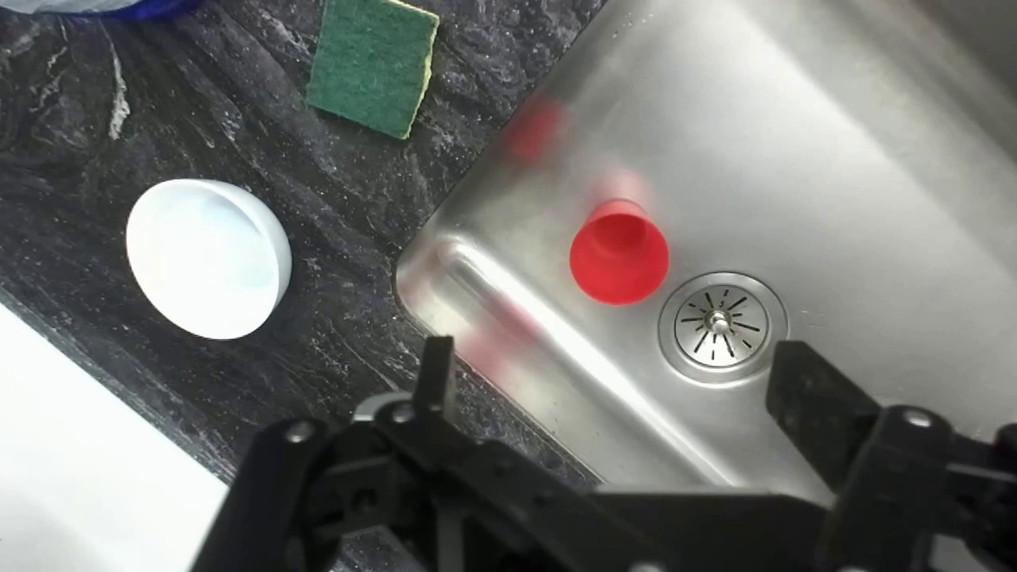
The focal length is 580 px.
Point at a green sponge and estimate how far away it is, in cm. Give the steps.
Pixel: (372, 58)
Endpoints: (316, 52), (430, 76)
Apparent size = √((430 − 316)² + (76 − 52)²) = 116 px
True size ≈ 7.4 cm
Depth = focal length × true size ÷ apparent size = 580 × 7.4 ÷ 116 = 37.0 cm
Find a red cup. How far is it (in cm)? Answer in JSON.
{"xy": [620, 257], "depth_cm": 53.7}
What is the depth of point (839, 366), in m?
0.54
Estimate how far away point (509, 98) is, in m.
0.37
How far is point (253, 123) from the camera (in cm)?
41.5
